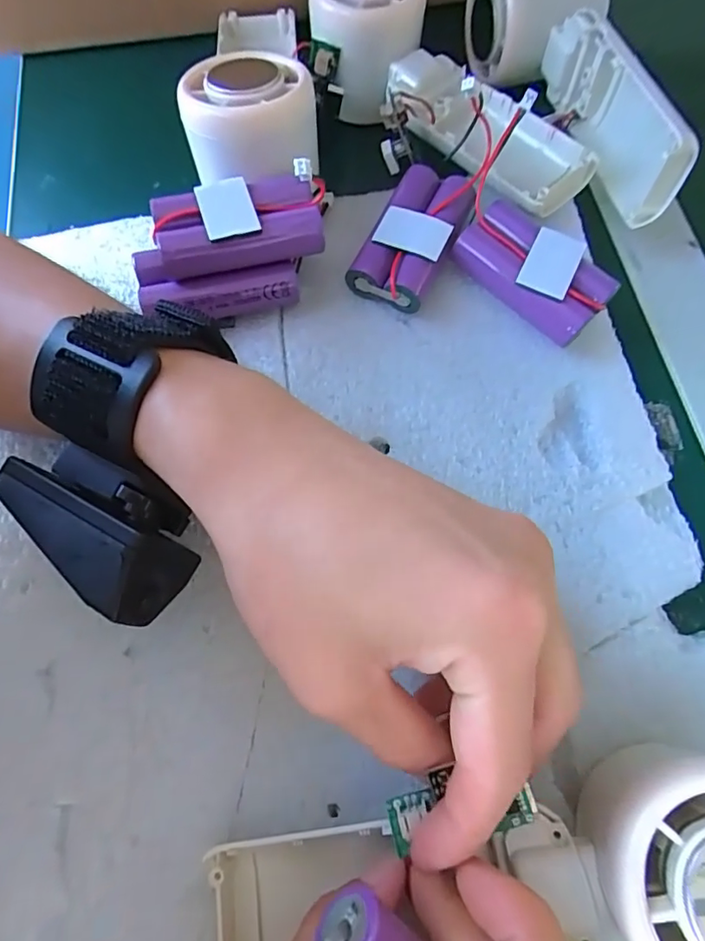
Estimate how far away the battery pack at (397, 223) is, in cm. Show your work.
Endpoints: (453, 175), (381, 301)
Physical span ≈ 6.5 cm
Apparent span = √((453 - 381)² + (301 - 175)²) = 145 px
Focal length ≈ 530 px
Distance from the camera = focal length × physical span / apparent span = 530 × 6.5 / 145 = 23.8 cm
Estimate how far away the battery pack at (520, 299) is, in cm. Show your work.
Endpoints: (469, 224), (592, 317)
Physical span ≈ 6.7 cm
Apparent span = √((592 - 469)² + (317 - 224)²) = 154 px
Distance from the camera = focal length × physical span / apparent span = 530 × 6.7 / 154 = 23.1 cm
